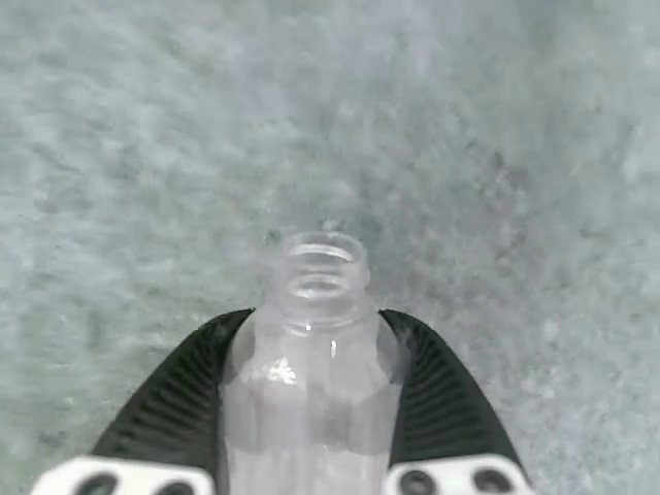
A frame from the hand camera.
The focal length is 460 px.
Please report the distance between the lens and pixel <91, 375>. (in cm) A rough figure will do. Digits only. 16
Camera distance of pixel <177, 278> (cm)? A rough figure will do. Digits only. 16
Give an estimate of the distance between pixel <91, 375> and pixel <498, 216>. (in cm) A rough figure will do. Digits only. 16
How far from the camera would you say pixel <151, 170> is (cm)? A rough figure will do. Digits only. 15
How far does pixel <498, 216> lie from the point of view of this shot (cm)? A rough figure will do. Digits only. 18
